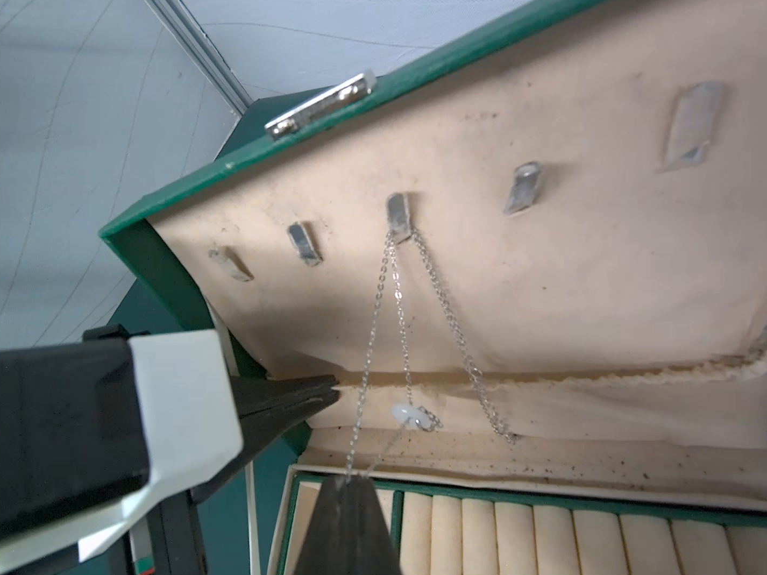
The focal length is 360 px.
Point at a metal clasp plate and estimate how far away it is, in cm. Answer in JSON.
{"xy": [351, 91], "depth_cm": 9.4}
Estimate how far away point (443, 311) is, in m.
0.152
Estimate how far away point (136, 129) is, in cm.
58.0
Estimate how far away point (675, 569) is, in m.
0.141
